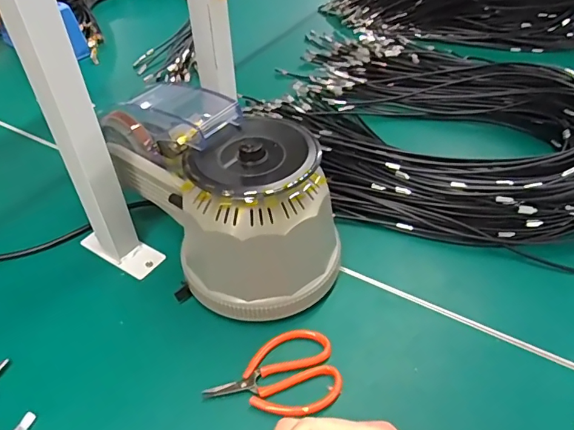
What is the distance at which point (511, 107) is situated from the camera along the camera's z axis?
681mm

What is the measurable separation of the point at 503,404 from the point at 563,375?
6.1cm

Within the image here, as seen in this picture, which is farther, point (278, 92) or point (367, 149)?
point (278, 92)

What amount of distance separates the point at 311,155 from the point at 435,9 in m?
0.708

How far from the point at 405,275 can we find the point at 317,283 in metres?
0.105

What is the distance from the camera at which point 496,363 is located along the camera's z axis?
0.416 m

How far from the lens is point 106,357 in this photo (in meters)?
0.429

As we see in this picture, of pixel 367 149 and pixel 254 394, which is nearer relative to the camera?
pixel 254 394

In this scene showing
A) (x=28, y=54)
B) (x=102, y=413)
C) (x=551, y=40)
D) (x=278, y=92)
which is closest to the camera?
(x=28, y=54)

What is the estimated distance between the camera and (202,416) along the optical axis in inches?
15.85

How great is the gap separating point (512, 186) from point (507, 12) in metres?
0.565

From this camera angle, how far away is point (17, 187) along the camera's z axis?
2.170 feet

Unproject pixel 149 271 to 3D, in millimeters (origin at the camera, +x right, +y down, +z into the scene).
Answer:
(-147, 61, 502)

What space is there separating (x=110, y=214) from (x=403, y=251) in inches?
12.12

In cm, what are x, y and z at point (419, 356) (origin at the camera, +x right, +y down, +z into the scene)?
(11.9, 12.7, 42.2)

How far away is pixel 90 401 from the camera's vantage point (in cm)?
39.9

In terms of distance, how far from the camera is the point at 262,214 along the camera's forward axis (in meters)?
0.389

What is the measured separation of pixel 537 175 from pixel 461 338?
0.207m

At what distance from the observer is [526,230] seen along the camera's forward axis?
1.657 ft

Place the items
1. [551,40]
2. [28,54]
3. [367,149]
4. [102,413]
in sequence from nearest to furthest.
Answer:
[28,54]
[102,413]
[367,149]
[551,40]

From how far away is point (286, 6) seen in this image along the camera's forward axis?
152.9 cm

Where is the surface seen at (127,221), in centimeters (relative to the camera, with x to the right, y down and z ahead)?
(-16.8, 0.7, 49.5)

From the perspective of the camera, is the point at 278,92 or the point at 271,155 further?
the point at 278,92
